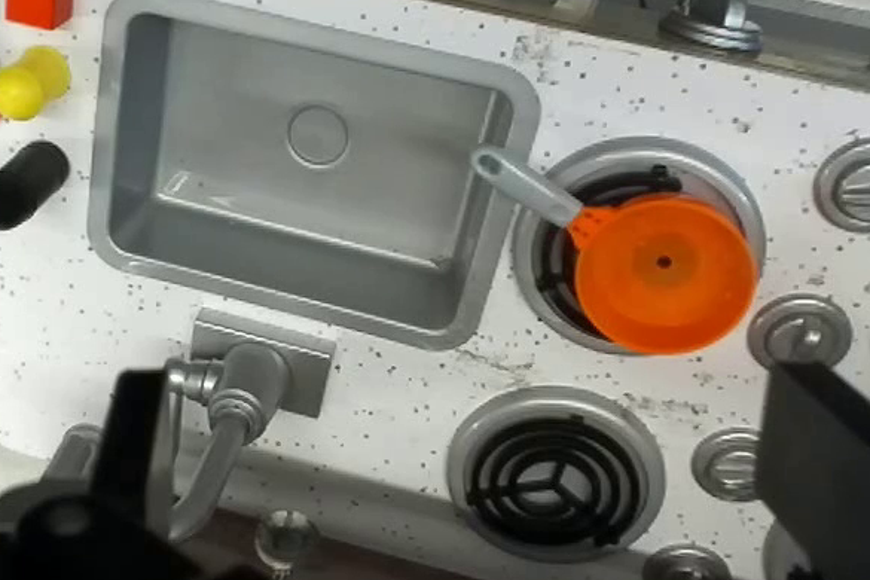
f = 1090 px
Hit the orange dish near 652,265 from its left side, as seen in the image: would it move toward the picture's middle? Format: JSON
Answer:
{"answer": "no"}
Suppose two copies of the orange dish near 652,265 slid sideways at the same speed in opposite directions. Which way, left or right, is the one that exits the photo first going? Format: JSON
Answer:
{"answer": "right"}
